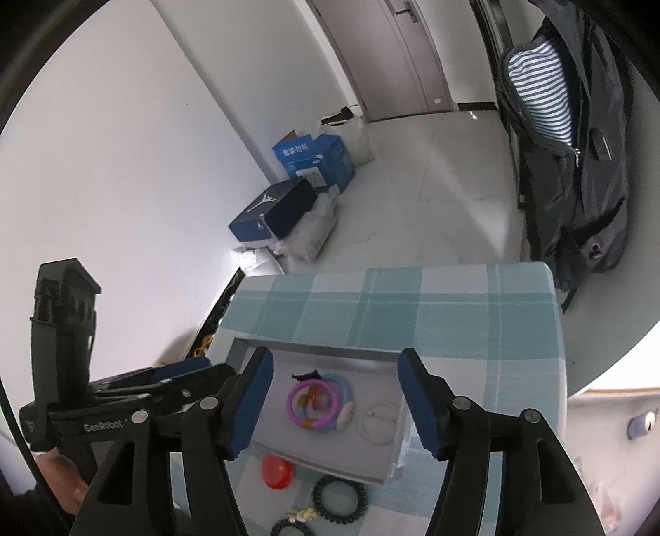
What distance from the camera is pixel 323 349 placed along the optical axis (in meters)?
0.21

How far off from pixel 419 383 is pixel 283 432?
0.659ft

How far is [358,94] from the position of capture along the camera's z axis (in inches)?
72.68

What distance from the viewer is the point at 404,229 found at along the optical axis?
97.8 centimetres

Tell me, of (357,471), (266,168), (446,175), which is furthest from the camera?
(266,168)

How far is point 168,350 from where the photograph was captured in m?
0.85

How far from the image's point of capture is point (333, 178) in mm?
1263

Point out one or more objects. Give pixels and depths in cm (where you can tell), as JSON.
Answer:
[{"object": "red badge", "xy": [277, 471], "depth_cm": 19.7}, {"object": "teal checked table", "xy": [474, 321], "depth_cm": 22.0}, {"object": "black backpack", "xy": [577, 165]}, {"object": "blue ring", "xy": [344, 385]}, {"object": "pink ring bracelet", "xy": [293, 406]}, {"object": "black coil hair tie", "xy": [340, 499]}]

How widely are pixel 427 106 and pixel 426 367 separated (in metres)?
2.35

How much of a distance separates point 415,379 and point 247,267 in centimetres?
108.2

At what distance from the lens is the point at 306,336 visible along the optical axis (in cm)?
29.4

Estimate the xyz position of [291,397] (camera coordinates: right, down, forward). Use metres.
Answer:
(-0.045, 0.109, 0.230)

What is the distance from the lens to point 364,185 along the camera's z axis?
1305mm

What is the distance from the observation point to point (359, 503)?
15.6cm

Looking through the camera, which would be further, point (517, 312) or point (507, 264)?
point (507, 264)

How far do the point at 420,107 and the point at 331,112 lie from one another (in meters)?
0.82

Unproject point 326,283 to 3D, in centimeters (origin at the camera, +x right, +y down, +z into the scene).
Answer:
(-1.3, -0.3, 33.1)

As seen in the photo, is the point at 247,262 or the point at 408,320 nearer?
the point at 408,320
